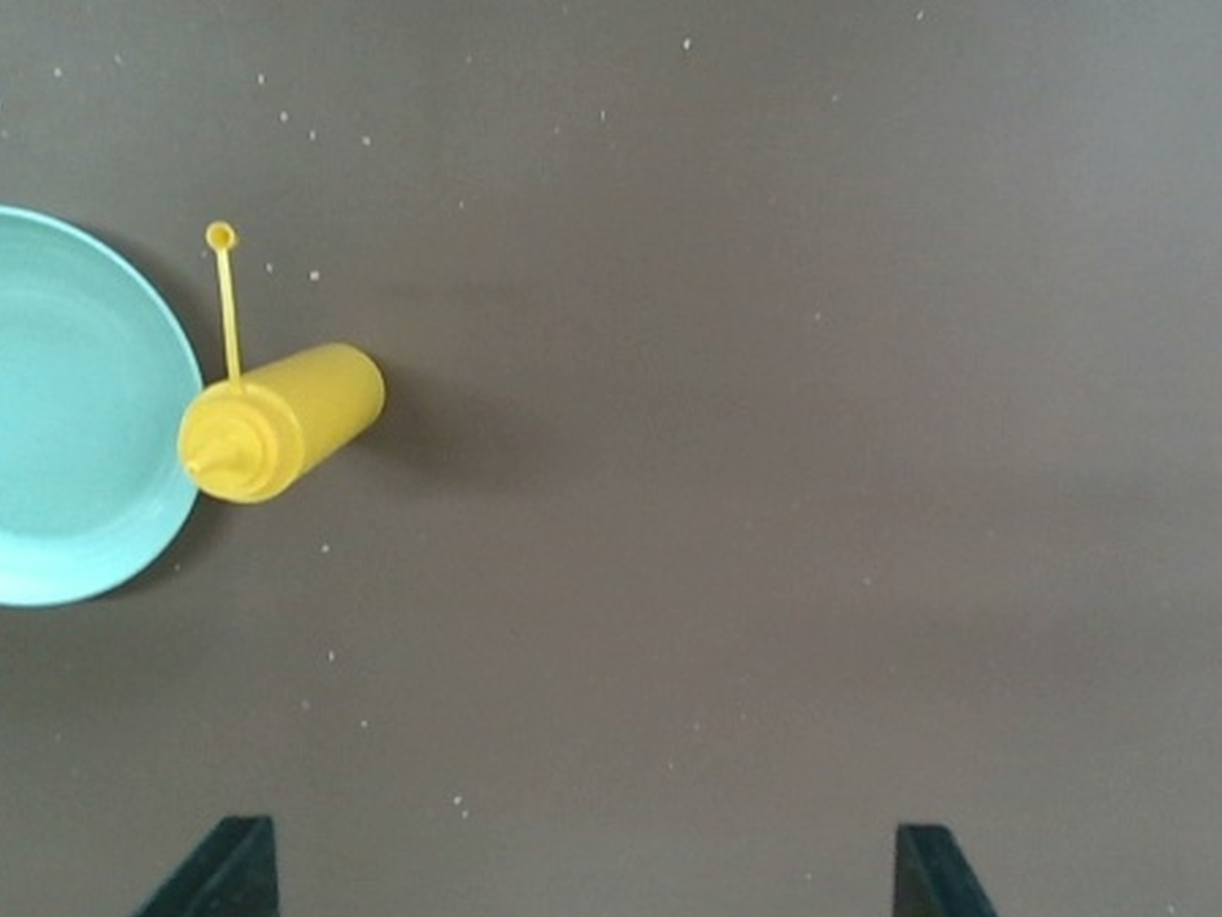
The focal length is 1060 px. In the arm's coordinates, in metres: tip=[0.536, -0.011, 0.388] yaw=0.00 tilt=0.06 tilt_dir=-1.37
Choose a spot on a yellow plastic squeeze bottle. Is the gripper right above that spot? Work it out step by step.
Yellow plastic squeeze bottle: at (262, 425)
Going straight down, the gripper lands at: (627, 446)
Error right in the image: about -0.133 m
Error up in the image: about 0.034 m
Image right, in the arm's axes = (cos(yaw), sin(yaw)) = (cos(0.00), sin(0.00)) = (1.000, 0.000)
Image up, in the arm's axes = (-sin(yaw), cos(yaw)) = (0.000, 1.000)
Move = error right * image right + error up * image up = -0.133 * (1.000, 0.000) + 0.034 * (0.000, 1.000) = (-0.133, 0.034) m
Goal = tip + move = (0.536, -0.011) + (-0.133, 0.034) = (0.403, 0.023) m
Length of the move = sqrt((-0.133)^2 + 0.034^2) = 0.137 m
Lined up (within 0.02 m)? 0.137 >= 0.02, so no
